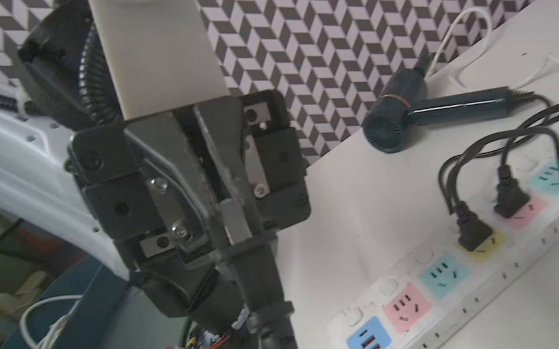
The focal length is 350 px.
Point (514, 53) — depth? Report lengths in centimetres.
51.0 cm
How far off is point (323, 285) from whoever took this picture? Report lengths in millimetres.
392 mm
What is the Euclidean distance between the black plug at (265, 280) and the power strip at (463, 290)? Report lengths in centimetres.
21.5 cm
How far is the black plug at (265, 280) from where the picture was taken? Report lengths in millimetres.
103 mm
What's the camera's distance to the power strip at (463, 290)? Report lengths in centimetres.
24.8 cm
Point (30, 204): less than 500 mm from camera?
Yes
